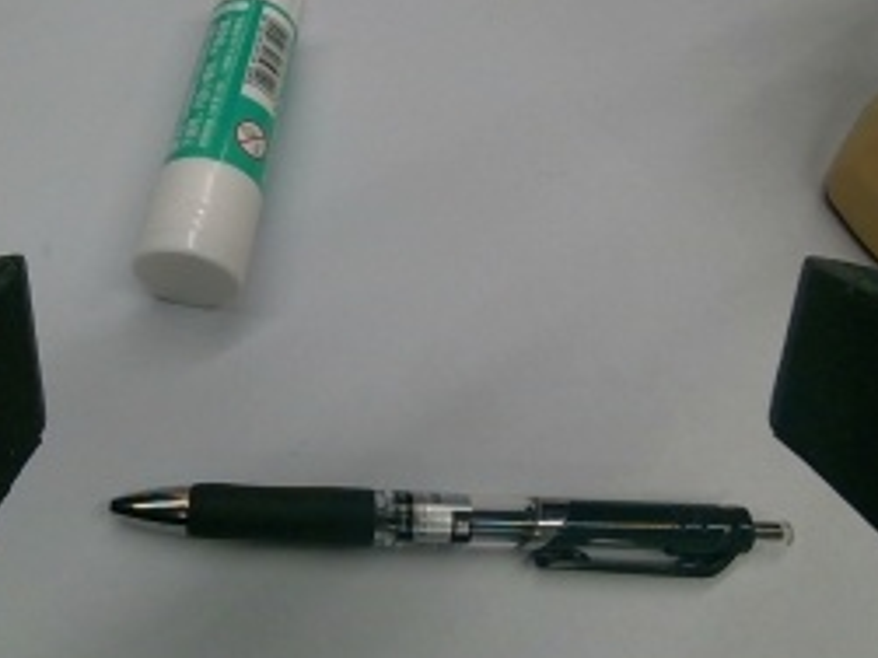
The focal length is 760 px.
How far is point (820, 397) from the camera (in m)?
0.089
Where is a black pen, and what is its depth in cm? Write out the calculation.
Position in the image: (627, 537)
Edges: (116, 512), (752, 543)
Size in pixels = sqrt((752 - 116)^2 + (543 - 512)^2) = 637 px
Physical size: about 13.9 cm
Depth = focal length * physical size / size in pixels = 760 * 13.9 / 637 = 16.6 cm
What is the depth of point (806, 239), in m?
0.223
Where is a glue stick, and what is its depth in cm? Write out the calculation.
Position in the image: (201, 229)
Edges: (180, 122), (267, 147)
Size in pixels = sqrt((267 - 180)^2 + (147 - 122)^2) = 91 px
Physical size: about 2.2 cm
Depth = focal length * physical size / size in pixels = 760 * 2.2 / 91 = 18.4 cm
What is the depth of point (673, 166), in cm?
22.9
